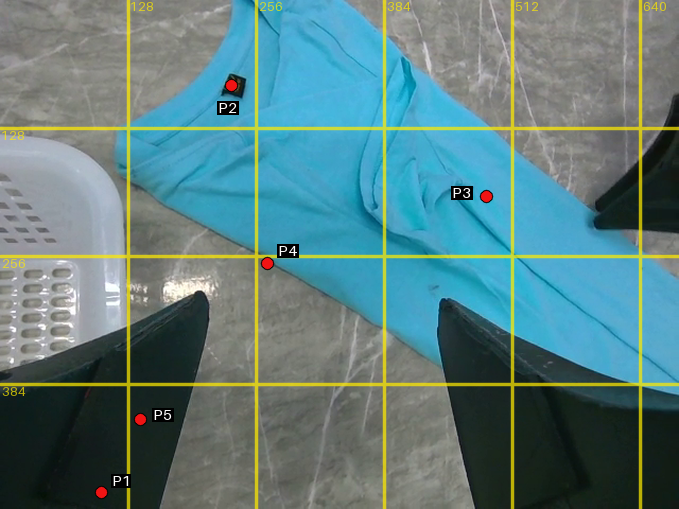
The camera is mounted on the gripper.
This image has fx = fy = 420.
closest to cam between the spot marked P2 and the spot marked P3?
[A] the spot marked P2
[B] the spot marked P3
A
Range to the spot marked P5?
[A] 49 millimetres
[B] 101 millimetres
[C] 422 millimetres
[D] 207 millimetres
B
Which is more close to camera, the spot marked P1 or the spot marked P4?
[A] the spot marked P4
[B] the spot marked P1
B
